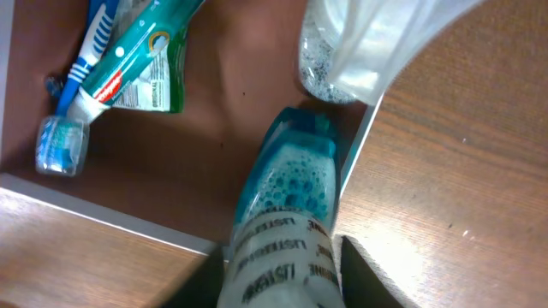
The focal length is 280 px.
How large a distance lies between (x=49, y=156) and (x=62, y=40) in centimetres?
7.4

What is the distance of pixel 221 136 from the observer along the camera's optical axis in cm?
23.4

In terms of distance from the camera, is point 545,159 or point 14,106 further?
point 545,159

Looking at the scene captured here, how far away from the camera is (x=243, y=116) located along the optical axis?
230 mm

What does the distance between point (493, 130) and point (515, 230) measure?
98mm

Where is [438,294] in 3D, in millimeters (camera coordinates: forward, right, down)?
(267, 162, 137)

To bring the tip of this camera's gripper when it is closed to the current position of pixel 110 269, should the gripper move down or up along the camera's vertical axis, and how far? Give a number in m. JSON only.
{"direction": "down", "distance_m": 0.081}

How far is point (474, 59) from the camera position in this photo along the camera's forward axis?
218 millimetres

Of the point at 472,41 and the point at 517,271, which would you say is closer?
the point at 472,41

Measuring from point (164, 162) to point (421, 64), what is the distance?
0.744 ft

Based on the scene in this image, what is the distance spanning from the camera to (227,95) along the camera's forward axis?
0.226m

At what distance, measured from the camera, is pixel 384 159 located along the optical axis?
23.8cm

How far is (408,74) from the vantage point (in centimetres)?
22.2

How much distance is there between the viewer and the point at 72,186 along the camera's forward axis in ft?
0.558

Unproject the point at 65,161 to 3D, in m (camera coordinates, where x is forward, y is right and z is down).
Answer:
(0.168, -0.126, 0.005)

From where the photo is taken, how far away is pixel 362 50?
0.355ft

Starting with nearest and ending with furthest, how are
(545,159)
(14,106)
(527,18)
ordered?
(14,106), (527,18), (545,159)

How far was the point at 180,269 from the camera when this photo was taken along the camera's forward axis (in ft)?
0.883

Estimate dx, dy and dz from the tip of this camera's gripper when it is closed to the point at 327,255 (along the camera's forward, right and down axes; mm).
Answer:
(-14, 16, -5)

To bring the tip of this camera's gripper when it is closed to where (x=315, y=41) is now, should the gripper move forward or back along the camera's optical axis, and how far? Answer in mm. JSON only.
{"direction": "forward", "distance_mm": 24}

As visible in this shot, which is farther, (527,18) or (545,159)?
(545,159)

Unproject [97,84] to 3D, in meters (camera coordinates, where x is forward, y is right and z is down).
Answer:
(0.176, -0.111, -0.044)

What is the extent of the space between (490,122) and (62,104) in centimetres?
32.0

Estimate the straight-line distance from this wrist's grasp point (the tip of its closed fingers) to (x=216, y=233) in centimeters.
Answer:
9.7

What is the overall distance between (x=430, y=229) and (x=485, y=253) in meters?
0.059

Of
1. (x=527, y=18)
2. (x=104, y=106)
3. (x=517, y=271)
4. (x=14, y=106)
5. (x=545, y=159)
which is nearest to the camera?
(x=14, y=106)

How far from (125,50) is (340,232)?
222 millimetres
